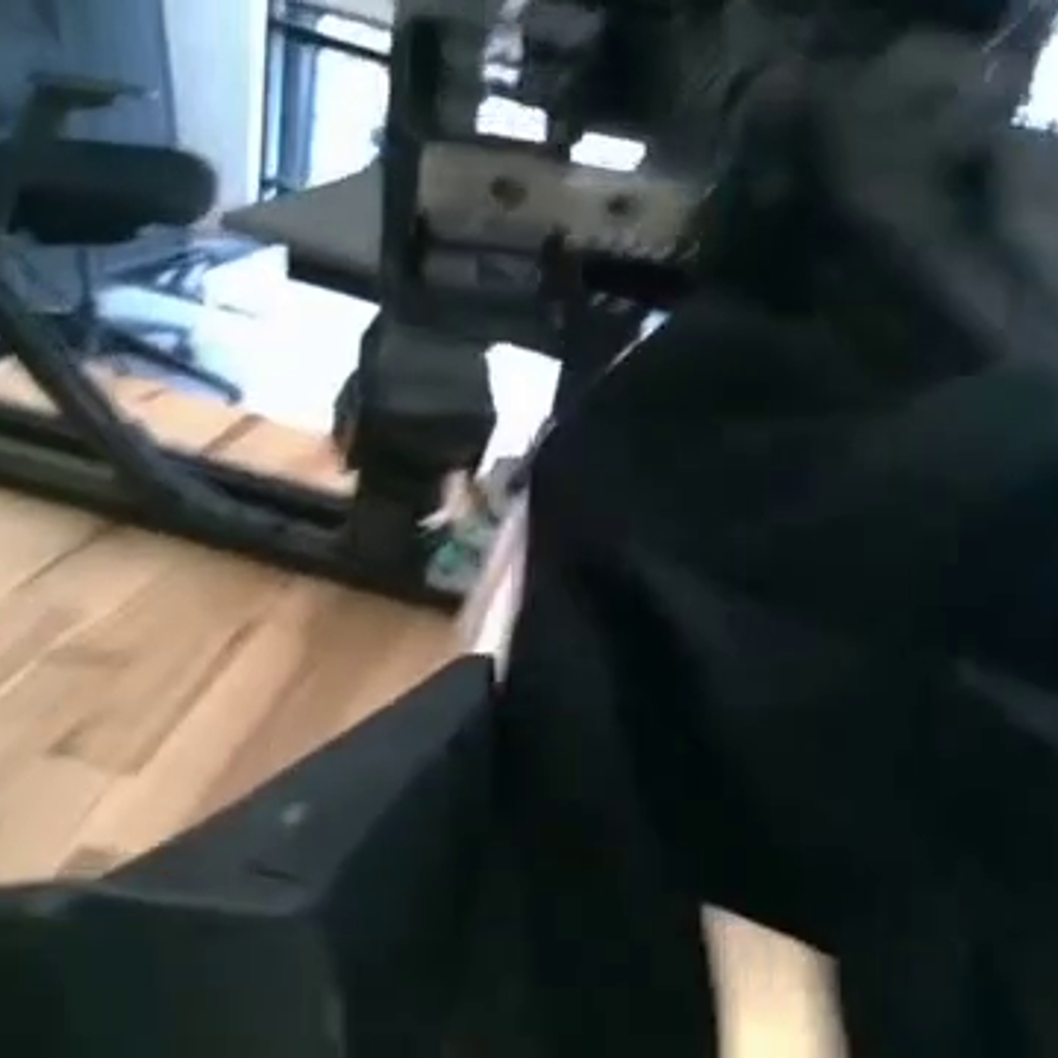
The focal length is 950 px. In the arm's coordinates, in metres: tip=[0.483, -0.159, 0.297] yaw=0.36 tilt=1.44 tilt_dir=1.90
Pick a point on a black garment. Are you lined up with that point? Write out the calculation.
Black garment: pixel (821, 530)
Where the gripper would land, going straight down: (748, 692)
Offset right in the image ≈ 0.004 m
Offset up in the image ≈ 0.009 m
Image right, in the arm's axes = (cos(yaw), sin(yaw)) = (cos(0.36), sin(0.36)) = (0.936, 0.352)
Image up, in the arm's axes = (-sin(yaw), cos(yaw)) = (-0.352, 0.936)
Move = offset right × image right + offset up × image up = 0.004 × (0.936, 0.352) + 0.009 × (-0.352, 0.936) = (0.001, 0.010) m
Target = tip + move = (0.483, -0.159) + (0.001, 0.010) = (0.484, -0.149) m
Distance to move = √(0.001² + 0.010²) = 0.010 m
Lined up (within 0.02 m)? 0.010 < 0.02, so yes
